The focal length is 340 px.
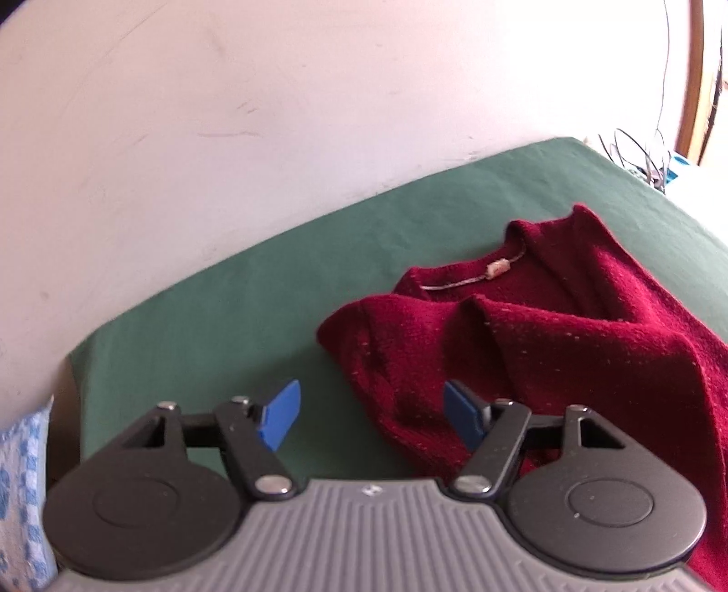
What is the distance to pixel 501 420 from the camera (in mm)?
85

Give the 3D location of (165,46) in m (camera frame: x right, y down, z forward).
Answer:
(-0.182, -0.227, 0.206)

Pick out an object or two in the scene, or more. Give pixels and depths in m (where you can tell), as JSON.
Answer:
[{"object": "plain green bench", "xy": [255, 301], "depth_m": 0.306}, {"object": "dark red sweater", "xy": [570, 328]}]

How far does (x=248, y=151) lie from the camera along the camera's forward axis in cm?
31.2

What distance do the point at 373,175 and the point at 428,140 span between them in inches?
3.42

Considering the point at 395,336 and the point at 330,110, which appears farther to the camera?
the point at 330,110

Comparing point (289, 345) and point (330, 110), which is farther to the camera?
point (330, 110)

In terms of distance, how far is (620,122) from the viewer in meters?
0.53

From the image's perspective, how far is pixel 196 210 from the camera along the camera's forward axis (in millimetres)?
322

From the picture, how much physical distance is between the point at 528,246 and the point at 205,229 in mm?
328

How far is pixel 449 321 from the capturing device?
22.4 cm

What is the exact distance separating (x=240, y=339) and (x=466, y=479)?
0.25 metres

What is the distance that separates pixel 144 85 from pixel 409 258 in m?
0.31

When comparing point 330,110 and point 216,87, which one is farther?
point 330,110

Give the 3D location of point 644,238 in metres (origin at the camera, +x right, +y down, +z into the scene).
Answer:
(0.311, -0.067, 0.281)

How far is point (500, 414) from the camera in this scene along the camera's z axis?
0.09 m

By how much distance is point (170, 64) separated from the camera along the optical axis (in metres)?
0.22

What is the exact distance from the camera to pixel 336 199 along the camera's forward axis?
394mm
